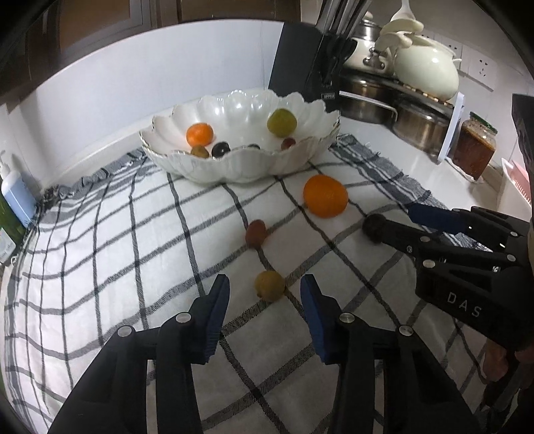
If they were exactly equal in size, which would fill less of the frame: the orange fruit at 325,195 or the brown-green round fruit at 282,121? -> the brown-green round fruit
Is `depth(the orange fruit at 325,195) - depth(the black knife block at 303,60)` negative or positive? -> negative
